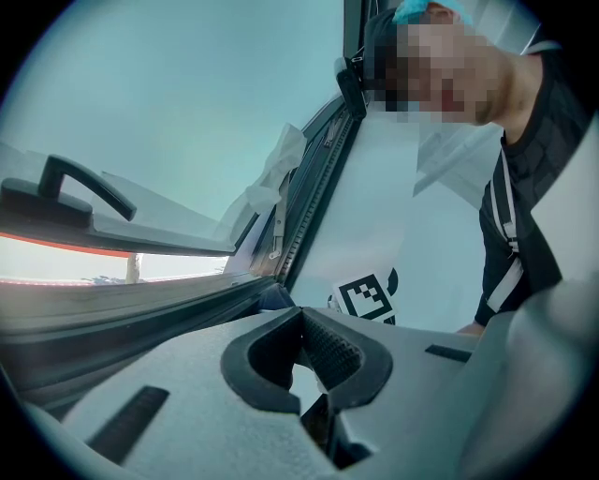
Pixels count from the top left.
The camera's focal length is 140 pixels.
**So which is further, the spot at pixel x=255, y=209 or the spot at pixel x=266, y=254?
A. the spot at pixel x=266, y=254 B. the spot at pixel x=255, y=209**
A. the spot at pixel x=266, y=254

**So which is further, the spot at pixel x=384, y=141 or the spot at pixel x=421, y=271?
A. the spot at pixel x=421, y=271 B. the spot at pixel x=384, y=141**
B. the spot at pixel x=384, y=141

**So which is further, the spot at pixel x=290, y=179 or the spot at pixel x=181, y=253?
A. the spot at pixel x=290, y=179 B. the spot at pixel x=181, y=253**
A. the spot at pixel x=290, y=179

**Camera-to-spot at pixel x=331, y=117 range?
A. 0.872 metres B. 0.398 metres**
B. 0.398 metres

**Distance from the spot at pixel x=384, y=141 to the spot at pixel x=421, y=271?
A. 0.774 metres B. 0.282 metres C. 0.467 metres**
C. 0.467 metres

